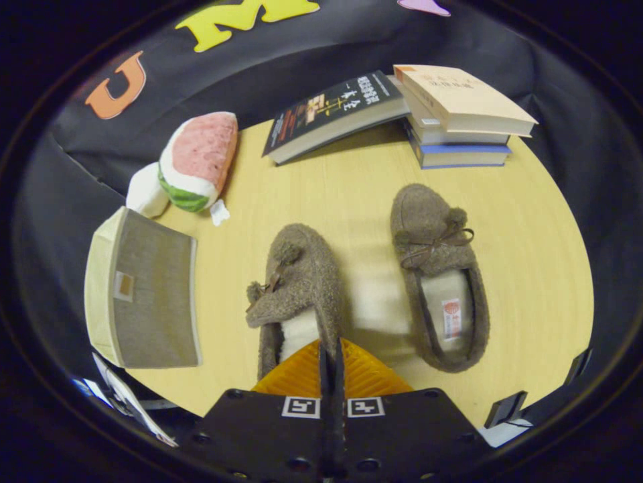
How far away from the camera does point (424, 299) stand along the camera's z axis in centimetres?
19.8

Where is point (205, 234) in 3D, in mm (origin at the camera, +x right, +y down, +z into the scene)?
(-229, -17, 381)

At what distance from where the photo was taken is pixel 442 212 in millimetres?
197

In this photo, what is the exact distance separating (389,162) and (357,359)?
32.7 cm

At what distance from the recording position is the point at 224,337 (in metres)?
0.28

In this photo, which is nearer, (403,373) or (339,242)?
(403,373)

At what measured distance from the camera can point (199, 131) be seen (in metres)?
0.35

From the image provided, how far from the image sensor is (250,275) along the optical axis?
31.1 centimetres

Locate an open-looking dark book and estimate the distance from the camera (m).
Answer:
[336, 111], 0.287 m

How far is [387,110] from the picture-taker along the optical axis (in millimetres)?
246

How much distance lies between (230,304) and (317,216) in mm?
205

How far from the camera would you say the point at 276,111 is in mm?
549

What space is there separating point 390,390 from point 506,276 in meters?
0.24

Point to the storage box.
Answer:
(142, 292)

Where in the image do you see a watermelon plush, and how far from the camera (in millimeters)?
[195, 161], 321 millimeters

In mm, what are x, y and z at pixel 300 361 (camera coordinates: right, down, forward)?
(-14, 79, 107)

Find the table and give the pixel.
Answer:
[527,255]

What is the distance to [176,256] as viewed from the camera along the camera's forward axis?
32.2cm

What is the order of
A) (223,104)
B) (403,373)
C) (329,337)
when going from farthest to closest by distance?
(223,104) → (403,373) → (329,337)

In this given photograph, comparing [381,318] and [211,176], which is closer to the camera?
[381,318]

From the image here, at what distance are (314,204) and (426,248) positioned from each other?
193 mm
